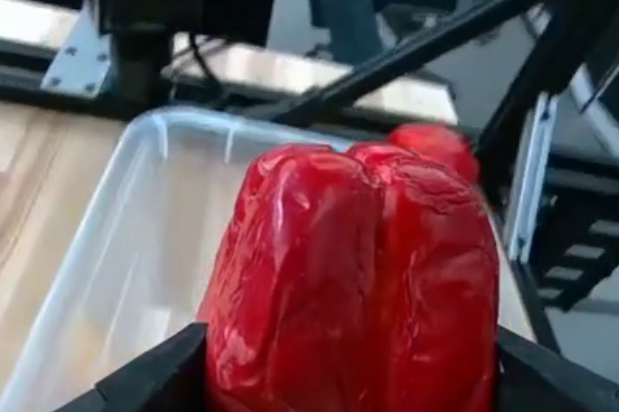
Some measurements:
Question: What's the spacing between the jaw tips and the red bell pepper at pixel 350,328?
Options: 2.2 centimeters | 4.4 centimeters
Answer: 2.2 centimeters

